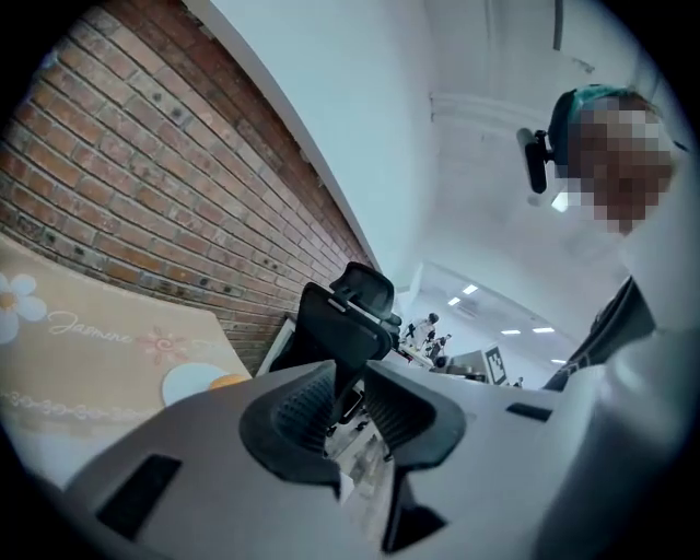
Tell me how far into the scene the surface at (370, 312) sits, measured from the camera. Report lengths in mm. Along the camera's viewing axis, the surface at (370, 312) is 709 mm out.
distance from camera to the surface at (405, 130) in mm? Measured from the camera, the surface at (405, 130) is 893 mm away.
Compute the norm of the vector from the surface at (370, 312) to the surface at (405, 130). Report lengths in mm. A straight line from the surface at (370, 312) to the surface at (405, 130) would be 1236 mm long.
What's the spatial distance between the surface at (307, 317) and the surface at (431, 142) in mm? The surface at (431, 142) lies at a distance from the surface at (307, 317) of about 2046 mm.
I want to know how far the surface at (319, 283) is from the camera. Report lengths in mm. The range from the camera to the surface at (319, 283) is 1172 mm.
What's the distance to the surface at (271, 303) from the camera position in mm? The range from the camera to the surface at (271, 303) is 867 mm.
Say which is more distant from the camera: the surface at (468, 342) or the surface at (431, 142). Comparing the surface at (468, 342) with the surface at (431, 142), the object at greater depth is the surface at (468, 342).
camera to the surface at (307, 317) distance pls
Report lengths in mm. The distance from the camera to the surface at (307, 317) comes out to 802 mm.
